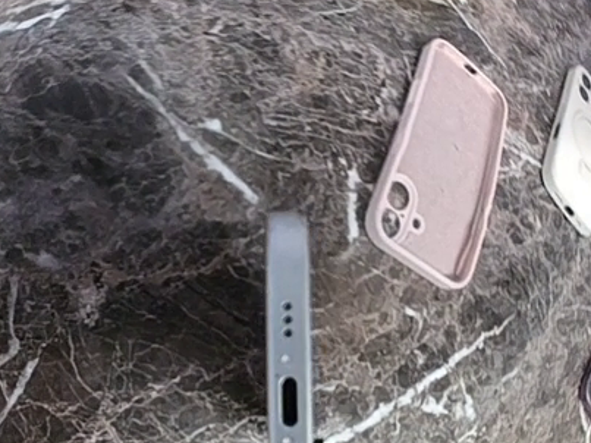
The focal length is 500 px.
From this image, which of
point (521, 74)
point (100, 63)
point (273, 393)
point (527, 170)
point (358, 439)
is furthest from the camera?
point (521, 74)

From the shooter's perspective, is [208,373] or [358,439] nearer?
[208,373]

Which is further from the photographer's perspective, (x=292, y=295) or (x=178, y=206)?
(x=178, y=206)

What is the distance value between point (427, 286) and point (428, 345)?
1.28 inches

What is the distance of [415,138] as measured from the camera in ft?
0.934

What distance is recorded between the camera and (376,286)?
256 mm

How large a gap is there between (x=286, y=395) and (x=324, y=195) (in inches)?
7.13

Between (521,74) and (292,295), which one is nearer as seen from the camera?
(292,295)

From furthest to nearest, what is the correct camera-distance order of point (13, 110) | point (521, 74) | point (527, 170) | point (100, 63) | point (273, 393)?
point (521, 74)
point (527, 170)
point (100, 63)
point (13, 110)
point (273, 393)

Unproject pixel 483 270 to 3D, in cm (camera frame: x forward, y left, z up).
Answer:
(29.5, -11.5, -3.1)

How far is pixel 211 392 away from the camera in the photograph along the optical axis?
20.7cm

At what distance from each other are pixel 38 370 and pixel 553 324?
318 millimetres

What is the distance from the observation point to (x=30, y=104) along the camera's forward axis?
194mm

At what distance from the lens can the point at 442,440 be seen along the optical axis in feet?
0.845

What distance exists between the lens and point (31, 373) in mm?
175

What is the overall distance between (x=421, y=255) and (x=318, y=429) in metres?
0.108

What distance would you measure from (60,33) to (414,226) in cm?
20.7

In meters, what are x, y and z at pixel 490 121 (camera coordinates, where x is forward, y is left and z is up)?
(0.321, -0.133, 0.067)

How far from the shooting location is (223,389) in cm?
21.0

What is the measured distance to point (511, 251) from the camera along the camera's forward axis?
12.23 inches

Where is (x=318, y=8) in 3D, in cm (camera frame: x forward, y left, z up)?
(27.7, -1.4, 12.5)

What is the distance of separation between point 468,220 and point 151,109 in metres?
0.191

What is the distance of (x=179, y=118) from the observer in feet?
0.740
